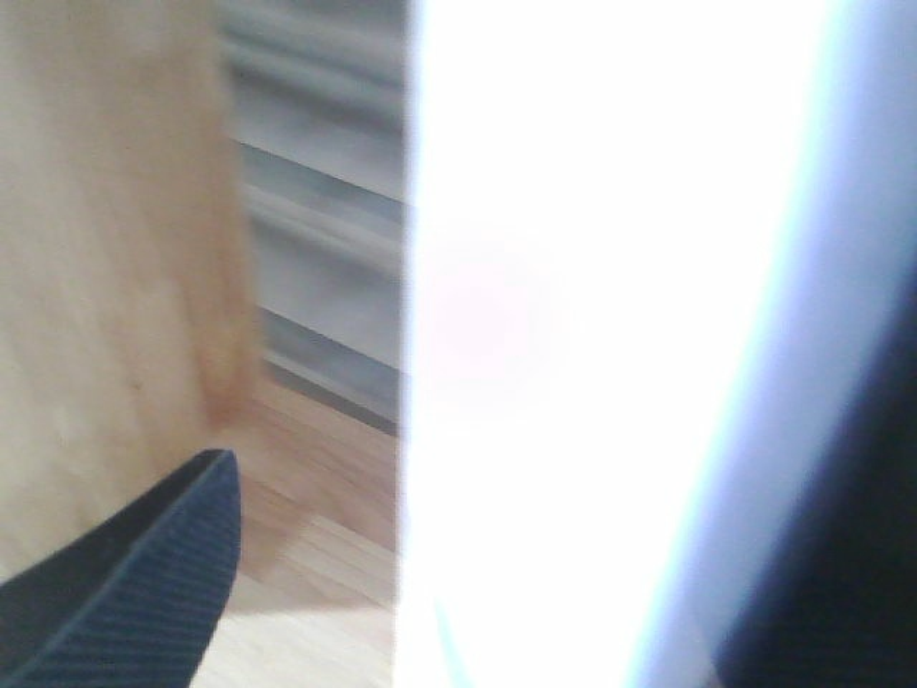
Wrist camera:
**Question:** Lateral offset, tool tip to the bright paper at pixel (573,287)? (Unit: inches)
**Answer:** 0.6 in to the right

**Question:** For the bright paper at pixel (573,287), give the up-or-down offset from the gripper's boresight in the wrist image. (Unit: inches)
**Answer:** 1.6 in up

